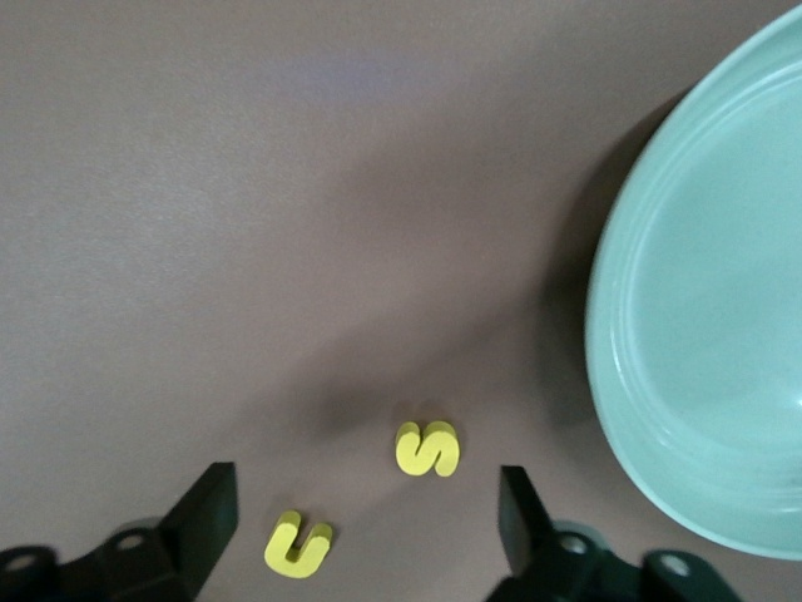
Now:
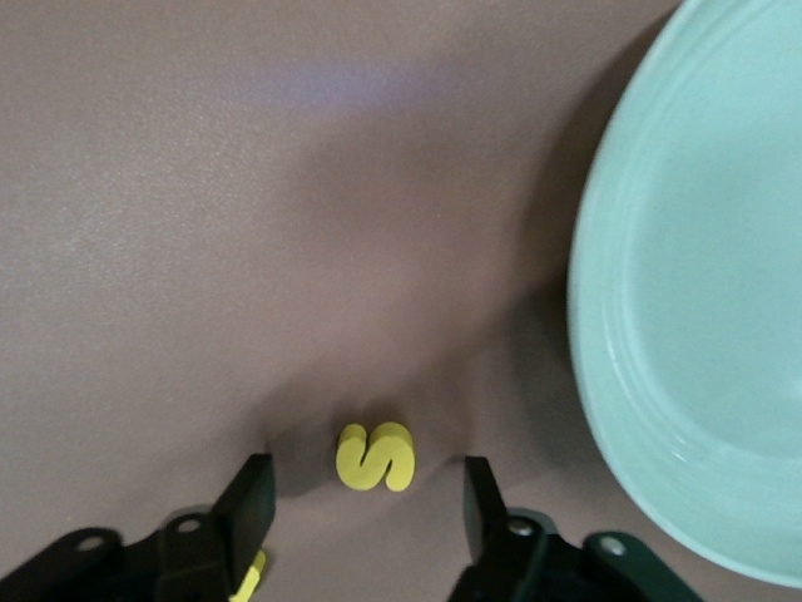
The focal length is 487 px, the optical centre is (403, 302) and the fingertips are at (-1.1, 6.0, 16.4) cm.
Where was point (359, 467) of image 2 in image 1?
[414, 456]
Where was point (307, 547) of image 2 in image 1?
[368, 521]
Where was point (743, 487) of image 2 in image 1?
[725, 476]
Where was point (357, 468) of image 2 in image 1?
[412, 457]
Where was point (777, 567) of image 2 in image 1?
[753, 540]
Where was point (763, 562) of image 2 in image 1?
[741, 536]
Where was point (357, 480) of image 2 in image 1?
[412, 467]
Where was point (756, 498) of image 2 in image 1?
[736, 486]
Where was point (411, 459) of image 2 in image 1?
[456, 450]
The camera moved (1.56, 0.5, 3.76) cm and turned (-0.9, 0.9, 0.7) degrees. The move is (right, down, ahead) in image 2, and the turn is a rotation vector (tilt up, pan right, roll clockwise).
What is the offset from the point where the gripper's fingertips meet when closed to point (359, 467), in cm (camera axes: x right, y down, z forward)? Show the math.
Match in image 1: (414, 456)
Lens distortion: small
With the camera's turn undone = (414, 456) rotated by (0.9, -0.9, -0.7) degrees = (408, 447)
Parallax in x = 408 - 359 = 49 px
Pixels from centre = 408 - 403 = 5 px
Depth = (focal length · move right - pixels from centre · move ahead) / parallax = (487 · 1.56 - 5 · 3.76) / 49 = (759.72 - 18.8) / 49 = 740.92 / 49 = 15.1 cm
Right of the camera = (x - centre x) · depth / focal length = (359 - 403) · 15.1 / 487 = -1.4 cm
Down from the camera = (y - centre y) · depth / focal length = (467 - 302) · 15.1 / 487 = 5.1 cm
Offset = (right, down, depth) - fingertips = (-1.4, 5.1, 15.1) - (-1.1, 6.0, 16.4) = (-0.3, -0.9, -1.3) cm
Is that point where the fingertips would close? maybe
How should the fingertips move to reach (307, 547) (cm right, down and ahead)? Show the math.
Match in image 1: (368, 521)
Lens distortion: small
With the camera's turn undone = (368, 521) rotated by (0.9, -0.9, -0.7) degrees = (363, 513)
Parallax in x = 363 - 307 = 56 px
Pixels from centre = 363 - 403 = -40 px
Depth = (focal length · move right - pixels from centre · move ahead) / parallax = (487 · 1.56 - (-40) · 3.76) / 56 = (759.72 - (-150.4)) / 56 = 910.12 / 56 = 16.3 cm
Right of the camera = (x - centre x) · depth / focal length = (307 - 403) · 16.3 / 487 = -3.2 cm
Down from the camera = (y - centre y) · depth / focal length = (547 - 302) · 16.3 / 487 = 8.2 cm
Offset = (right, down, depth) - fingertips = (-3.2, 8.2, 16.3) - (-1.1, 6.0, 16.4) = (-2.1, 2.2, -0.1) cm
Is that point where the fingertips would close? no
